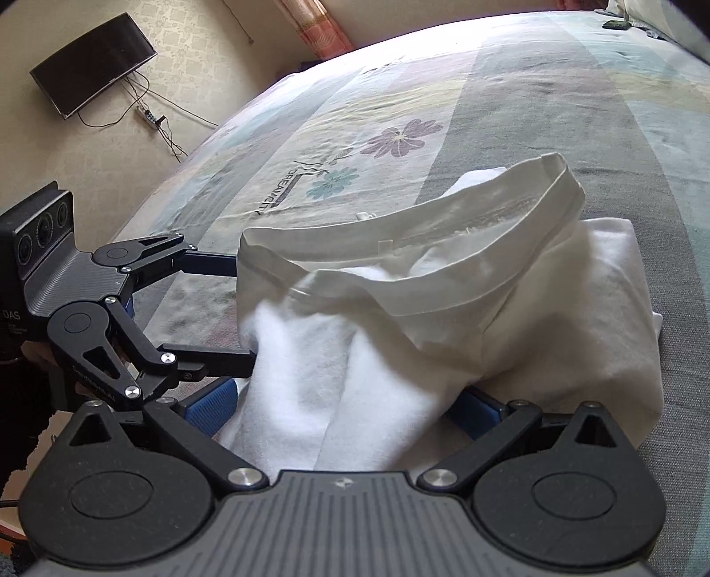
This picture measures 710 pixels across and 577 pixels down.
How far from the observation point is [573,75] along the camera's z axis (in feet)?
0.995

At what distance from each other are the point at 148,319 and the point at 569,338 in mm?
483

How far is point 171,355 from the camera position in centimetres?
13.9

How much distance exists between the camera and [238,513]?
45 millimetres

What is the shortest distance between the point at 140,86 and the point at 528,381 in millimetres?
2272

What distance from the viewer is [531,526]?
0.124 ft

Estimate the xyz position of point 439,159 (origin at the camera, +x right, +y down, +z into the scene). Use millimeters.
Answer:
(100, -153, 313)

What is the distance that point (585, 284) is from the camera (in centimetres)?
10.1

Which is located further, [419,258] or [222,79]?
[222,79]

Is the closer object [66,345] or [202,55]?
[66,345]

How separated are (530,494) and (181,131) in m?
2.260

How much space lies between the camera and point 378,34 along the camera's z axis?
1825 mm

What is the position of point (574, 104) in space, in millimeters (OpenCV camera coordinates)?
(277, -240, 268)

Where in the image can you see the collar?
[444, 231]

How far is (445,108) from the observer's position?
0.382 m

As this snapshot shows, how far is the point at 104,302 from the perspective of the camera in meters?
0.150

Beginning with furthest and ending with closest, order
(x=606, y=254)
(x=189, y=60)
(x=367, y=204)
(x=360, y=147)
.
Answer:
(x=189, y=60) → (x=360, y=147) → (x=367, y=204) → (x=606, y=254)

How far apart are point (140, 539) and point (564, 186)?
15.0cm
